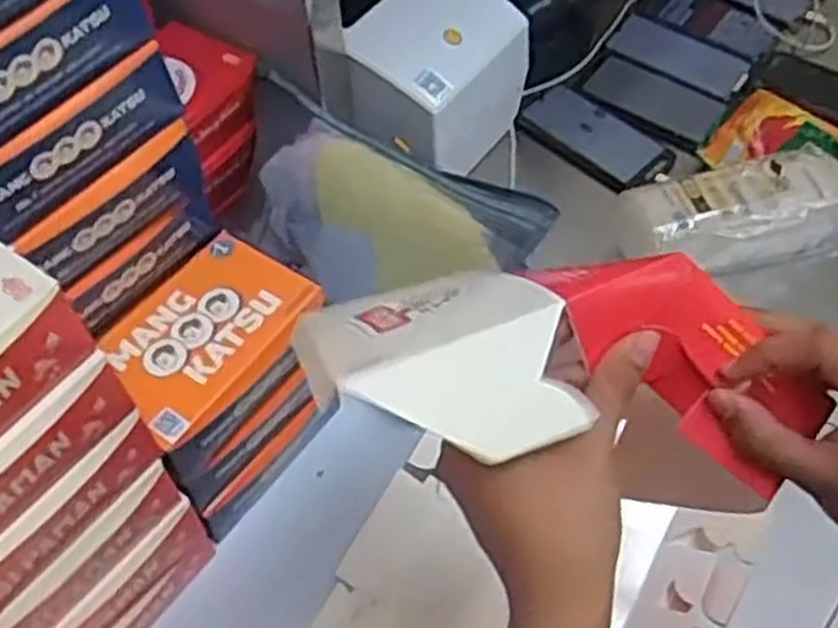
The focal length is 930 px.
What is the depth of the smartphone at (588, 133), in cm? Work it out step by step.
Opposite edges: (529, 102), (657, 178)
Actual size parallel to the image plane ≈ 16.4 cm
Size in pixels = sqrt((657 - 529)^2 + (178 - 102)^2) = 149 px
Depth = focal length * actual size / size in pixels = 930 * 16.4 / 149 = 102.4 cm
